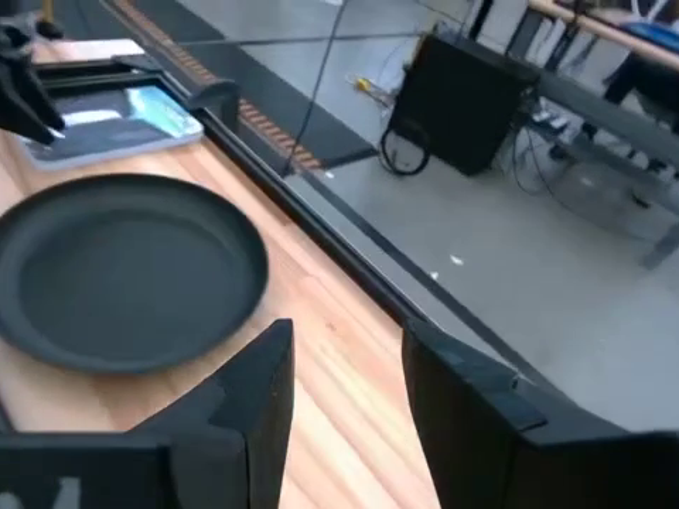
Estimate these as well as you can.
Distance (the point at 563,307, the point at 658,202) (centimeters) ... 119.9
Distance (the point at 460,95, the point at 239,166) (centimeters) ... 203.0
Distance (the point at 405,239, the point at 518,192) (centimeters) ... 97.4
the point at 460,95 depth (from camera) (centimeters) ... 236.4
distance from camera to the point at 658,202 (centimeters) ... 269.4
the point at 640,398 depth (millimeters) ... 1754
